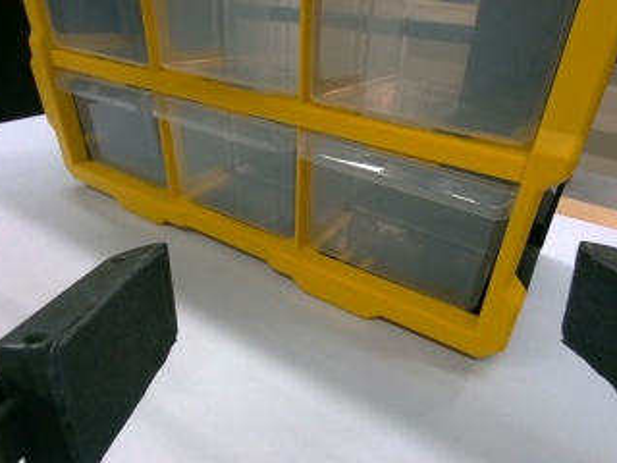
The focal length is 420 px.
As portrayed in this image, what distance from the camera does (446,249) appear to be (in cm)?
22.3

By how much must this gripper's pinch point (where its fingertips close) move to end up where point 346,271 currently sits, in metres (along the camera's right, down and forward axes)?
(0.008, 0.018, 0.147)

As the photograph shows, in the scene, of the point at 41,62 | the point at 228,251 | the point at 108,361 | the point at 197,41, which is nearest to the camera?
the point at 108,361

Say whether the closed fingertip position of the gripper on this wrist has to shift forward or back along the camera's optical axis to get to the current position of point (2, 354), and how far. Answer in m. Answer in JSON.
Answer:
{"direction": "back", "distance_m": 0.050}

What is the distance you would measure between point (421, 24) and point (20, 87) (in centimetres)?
138.9

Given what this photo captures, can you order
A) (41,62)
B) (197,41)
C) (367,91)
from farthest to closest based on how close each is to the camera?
(41,62) → (197,41) → (367,91)

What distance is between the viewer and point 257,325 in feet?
0.82

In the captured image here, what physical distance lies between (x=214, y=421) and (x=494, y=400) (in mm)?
138

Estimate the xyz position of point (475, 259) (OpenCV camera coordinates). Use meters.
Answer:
(0.088, 0.015, 0.215)

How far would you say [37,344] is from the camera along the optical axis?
6.2 centimetres

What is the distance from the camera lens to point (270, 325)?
251mm

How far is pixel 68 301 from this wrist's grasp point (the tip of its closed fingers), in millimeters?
68

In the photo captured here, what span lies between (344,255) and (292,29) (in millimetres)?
133

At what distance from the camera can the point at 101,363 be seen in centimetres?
7.2

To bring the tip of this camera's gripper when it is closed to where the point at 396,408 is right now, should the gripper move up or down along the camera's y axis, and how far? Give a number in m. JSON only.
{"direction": "down", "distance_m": 0.080}

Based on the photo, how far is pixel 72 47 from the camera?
1.084 feet

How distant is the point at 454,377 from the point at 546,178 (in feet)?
0.38

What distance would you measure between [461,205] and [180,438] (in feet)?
0.55

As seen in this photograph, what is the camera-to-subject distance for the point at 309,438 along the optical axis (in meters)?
0.19

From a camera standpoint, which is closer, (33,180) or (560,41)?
(560,41)

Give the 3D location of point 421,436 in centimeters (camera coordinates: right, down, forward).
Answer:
(5.2, 9.5, 19.0)

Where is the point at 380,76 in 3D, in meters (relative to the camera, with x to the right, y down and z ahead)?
(0.035, -0.075, 0.202)

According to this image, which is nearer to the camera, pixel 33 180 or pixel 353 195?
pixel 353 195

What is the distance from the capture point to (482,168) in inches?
7.16

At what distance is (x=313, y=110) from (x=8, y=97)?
1332 millimetres

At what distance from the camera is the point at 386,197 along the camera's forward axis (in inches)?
9.10
